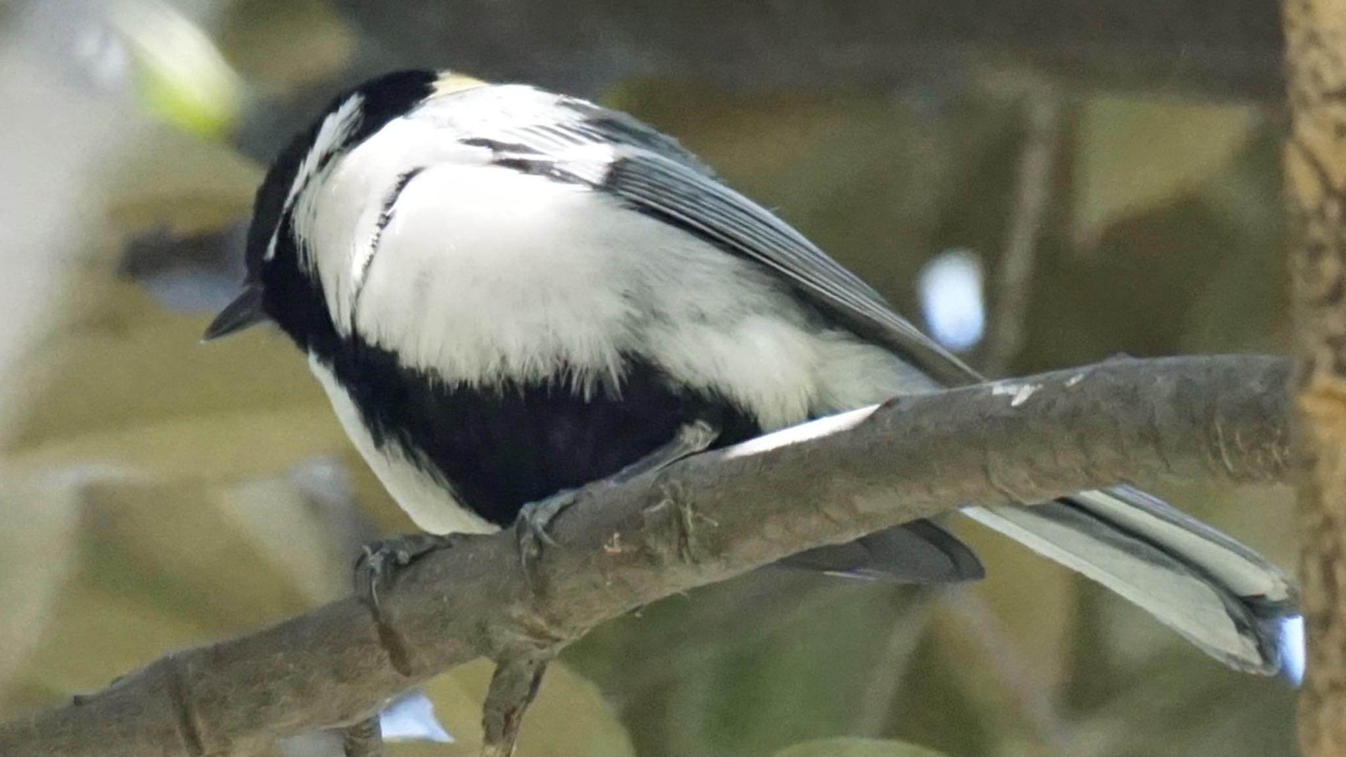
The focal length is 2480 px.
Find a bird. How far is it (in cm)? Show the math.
Location: (631, 337)
Opposite edges: (260, 192), (1294, 604)
Apparent size = √((1294 − 260)² + (604 − 192)²) = 1113 px
Physical size ≈ 12.3 cm
Depth = focal length × physical size / apparent size = 2480 × 12.3 / 1113 = 27.4 cm
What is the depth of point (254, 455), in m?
0.329
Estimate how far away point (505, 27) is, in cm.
33.6
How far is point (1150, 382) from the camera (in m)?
0.210
